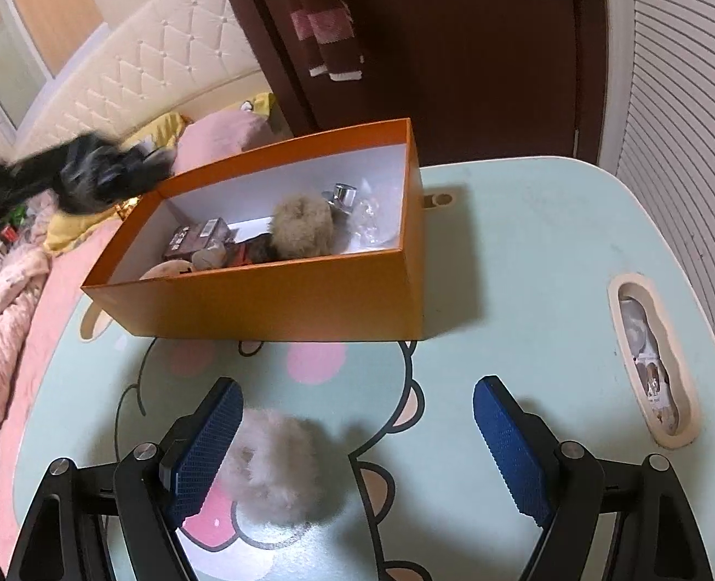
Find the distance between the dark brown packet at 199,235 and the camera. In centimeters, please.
26.7 cm or so.

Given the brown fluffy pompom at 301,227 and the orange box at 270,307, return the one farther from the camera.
It's the brown fluffy pompom.

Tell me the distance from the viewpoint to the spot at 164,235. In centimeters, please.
Roughly 27.9 cm from the viewpoint.

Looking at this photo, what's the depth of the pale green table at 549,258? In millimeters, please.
The pale green table at 549,258 sits about 189 mm away.

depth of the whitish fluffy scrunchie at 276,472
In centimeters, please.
It's about 11.9 cm away.

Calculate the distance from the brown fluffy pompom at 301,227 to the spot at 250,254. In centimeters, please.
Close to 3.9 cm.

